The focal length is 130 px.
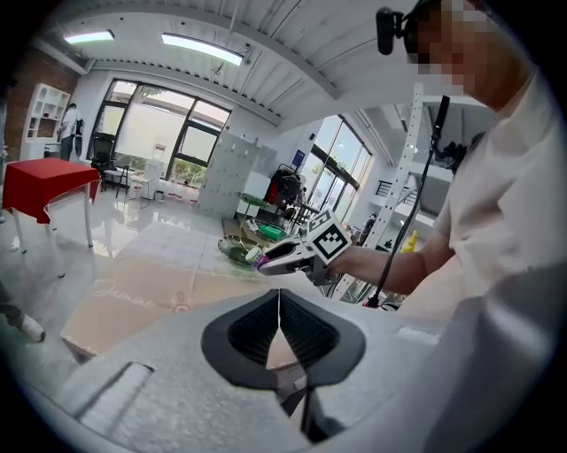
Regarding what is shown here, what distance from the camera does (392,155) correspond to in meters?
4.447

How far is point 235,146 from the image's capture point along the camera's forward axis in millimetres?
2527

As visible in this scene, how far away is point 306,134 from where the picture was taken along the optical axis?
135.52 inches

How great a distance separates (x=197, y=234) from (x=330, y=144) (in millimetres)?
4940

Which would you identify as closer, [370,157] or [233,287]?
[233,287]

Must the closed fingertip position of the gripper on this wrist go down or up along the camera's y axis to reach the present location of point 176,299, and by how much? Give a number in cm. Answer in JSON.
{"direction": "down", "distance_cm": 14.2}

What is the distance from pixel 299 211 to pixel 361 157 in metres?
3.720

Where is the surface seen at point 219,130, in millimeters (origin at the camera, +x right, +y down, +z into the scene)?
(-1536, -2353, 2766)

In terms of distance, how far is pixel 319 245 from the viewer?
23.4cm

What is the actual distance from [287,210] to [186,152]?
3.109 metres

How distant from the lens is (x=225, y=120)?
2.708 metres

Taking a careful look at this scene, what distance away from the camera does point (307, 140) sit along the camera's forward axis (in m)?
3.519

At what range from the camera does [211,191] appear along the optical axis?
8.823ft

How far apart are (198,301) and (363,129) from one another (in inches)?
251.78

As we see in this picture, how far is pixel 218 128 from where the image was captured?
274.2cm

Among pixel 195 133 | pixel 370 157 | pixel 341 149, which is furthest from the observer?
pixel 370 157

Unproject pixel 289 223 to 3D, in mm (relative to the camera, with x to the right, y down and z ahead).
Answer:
(252, -35, 4064)

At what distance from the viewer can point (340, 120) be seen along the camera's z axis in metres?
3.869

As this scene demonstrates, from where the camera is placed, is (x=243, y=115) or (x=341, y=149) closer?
(x=243, y=115)

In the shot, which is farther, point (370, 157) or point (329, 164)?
point (370, 157)

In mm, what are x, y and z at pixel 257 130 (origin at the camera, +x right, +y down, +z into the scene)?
(-576, -2308, 2862)

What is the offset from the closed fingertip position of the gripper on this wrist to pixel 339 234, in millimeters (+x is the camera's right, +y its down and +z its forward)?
(98, -36, 120)

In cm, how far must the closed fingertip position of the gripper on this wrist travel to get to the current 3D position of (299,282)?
53.7

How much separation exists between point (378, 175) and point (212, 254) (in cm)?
678.6

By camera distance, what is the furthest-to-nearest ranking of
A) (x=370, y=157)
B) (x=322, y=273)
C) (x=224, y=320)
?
(x=370, y=157) > (x=322, y=273) > (x=224, y=320)

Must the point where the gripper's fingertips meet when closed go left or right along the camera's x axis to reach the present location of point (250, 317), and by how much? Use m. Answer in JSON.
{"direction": "left", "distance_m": 0.026}

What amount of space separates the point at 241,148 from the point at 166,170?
1935 mm
